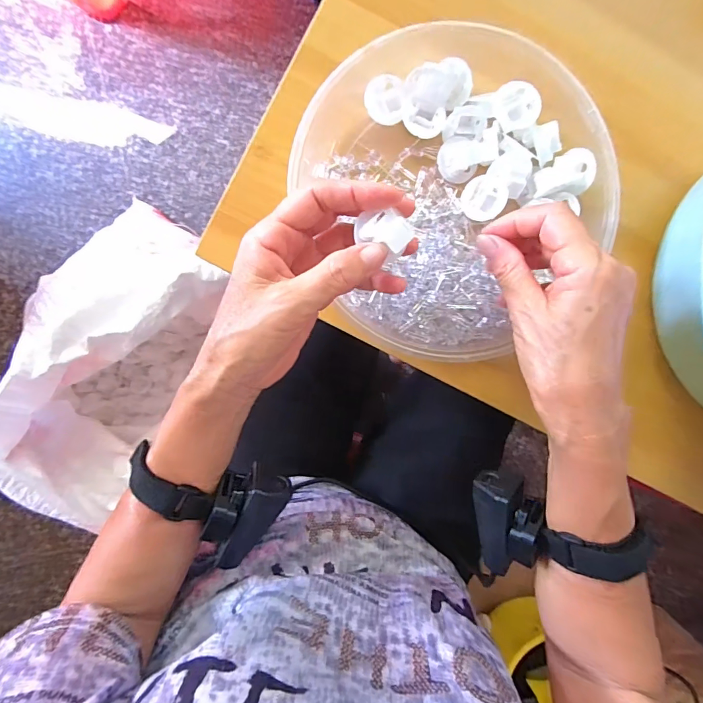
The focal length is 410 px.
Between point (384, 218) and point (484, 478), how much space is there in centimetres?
19.4

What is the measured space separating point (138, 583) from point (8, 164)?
86.7 centimetres

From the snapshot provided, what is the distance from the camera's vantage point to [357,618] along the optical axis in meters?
0.266

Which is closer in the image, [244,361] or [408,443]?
[244,361]

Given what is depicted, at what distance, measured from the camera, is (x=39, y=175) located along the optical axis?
76.7cm

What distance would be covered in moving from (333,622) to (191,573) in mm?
144

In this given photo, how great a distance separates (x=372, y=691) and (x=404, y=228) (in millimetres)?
250

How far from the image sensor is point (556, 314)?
0.219m

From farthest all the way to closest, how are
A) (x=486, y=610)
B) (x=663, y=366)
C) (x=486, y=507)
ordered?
(x=486, y=610), (x=663, y=366), (x=486, y=507)

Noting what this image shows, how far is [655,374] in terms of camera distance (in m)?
0.336

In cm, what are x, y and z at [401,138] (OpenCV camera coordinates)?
(3.8, -16.3, 30.9)

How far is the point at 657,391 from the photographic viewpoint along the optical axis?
1.107 ft

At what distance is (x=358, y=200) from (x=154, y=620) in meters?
0.318

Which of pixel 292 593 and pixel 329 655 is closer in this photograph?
pixel 329 655

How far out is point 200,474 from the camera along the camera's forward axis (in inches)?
10.31

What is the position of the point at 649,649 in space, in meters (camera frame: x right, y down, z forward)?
(0.193, 0.193, 0.264)

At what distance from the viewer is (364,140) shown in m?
0.311

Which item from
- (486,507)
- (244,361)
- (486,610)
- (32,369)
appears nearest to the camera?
(244,361)

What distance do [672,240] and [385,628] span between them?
13.75 inches

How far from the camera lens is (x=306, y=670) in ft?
0.677

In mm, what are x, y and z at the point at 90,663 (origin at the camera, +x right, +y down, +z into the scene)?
(-144, 171, 223)

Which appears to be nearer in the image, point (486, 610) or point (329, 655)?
point (329, 655)

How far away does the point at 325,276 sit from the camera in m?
0.208
